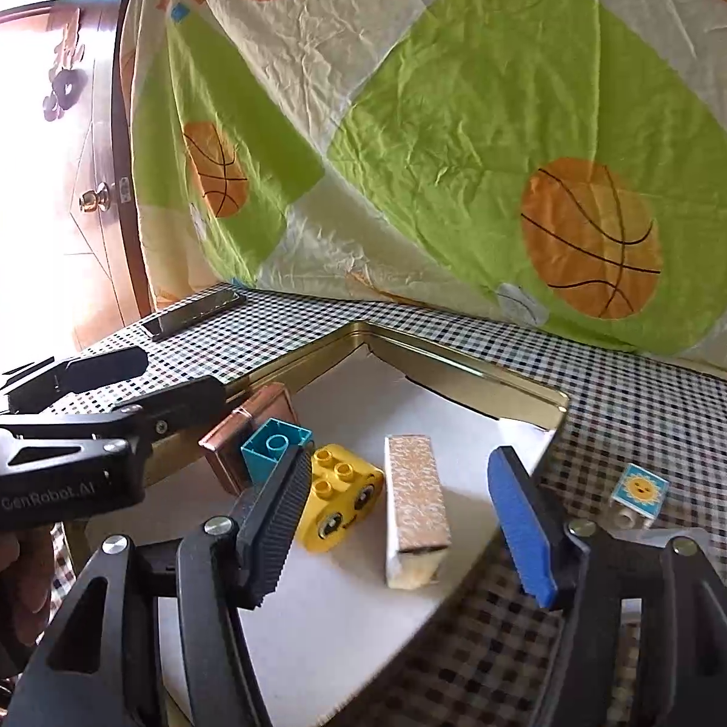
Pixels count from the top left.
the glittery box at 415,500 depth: 17 cm
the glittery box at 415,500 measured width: 3 cm
